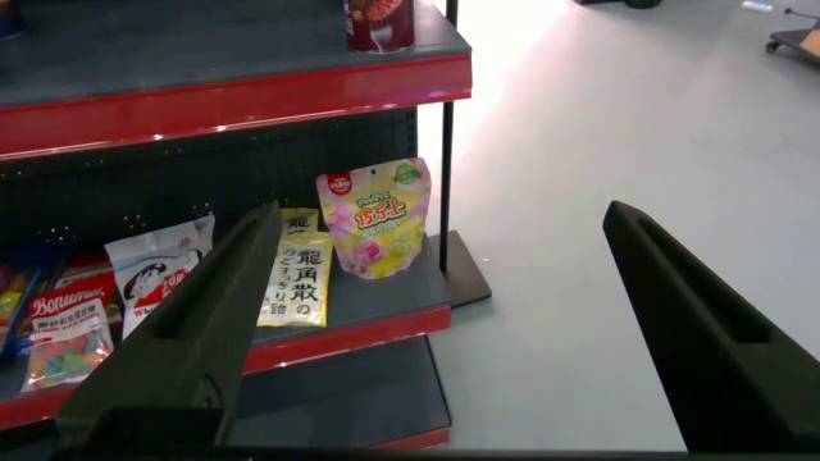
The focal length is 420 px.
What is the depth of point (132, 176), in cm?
72.8
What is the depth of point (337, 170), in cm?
82.6
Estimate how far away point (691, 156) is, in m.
1.901
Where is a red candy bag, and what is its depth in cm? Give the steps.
Location: (72, 346)
Endpoints: (67, 381), (69, 285)
Apparent size = √((69 - 67)² + (381 - 285)²) = 96 px
Actual size ≈ 15.3 cm
Distance = focal length · actual size / apparent size = 420 · 15.3 / 96 = 66.9 cm
